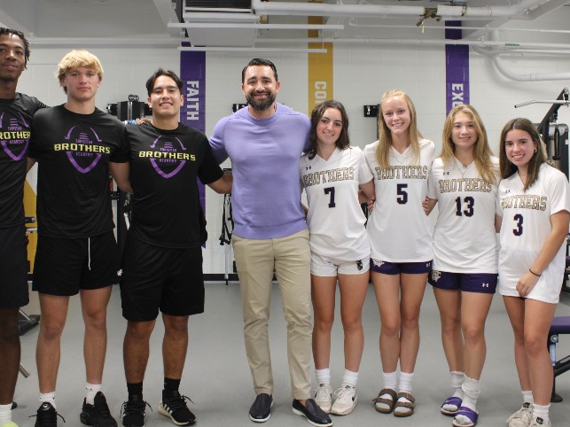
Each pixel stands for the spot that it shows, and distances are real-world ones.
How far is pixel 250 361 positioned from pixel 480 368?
46.0 inches

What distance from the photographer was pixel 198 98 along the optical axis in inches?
253

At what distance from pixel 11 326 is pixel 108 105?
4.50 meters

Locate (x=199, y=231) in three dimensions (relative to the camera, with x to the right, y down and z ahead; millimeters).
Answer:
(-444, 94, 2532)

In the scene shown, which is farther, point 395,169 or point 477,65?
point 477,65

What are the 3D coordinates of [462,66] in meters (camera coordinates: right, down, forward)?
(2.36, -1.96, 6.71)

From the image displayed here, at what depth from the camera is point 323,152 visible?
8.67 feet

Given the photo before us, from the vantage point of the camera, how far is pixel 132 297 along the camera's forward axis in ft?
7.83

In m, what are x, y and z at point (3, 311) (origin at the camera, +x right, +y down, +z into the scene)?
(-1.29, 0.45, 2.20)

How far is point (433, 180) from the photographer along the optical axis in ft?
8.83

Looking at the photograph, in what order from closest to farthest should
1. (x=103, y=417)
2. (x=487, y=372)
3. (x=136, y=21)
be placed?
(x=103, y=417) → (x=487, y=372) → (x=136, y=21)

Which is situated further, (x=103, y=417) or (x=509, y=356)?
(x=509, y=356)

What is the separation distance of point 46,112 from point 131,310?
103 cm

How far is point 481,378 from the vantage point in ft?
10.3

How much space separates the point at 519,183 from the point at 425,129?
4451 mm

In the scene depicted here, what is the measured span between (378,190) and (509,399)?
55.1 inches

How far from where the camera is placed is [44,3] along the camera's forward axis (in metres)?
6.21

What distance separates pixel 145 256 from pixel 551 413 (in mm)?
2284

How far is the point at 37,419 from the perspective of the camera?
230 centimetres

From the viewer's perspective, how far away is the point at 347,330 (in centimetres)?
266

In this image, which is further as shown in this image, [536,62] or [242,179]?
[536,62]

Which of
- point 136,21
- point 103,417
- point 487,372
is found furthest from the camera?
point 136,21

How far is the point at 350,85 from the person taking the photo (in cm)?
658
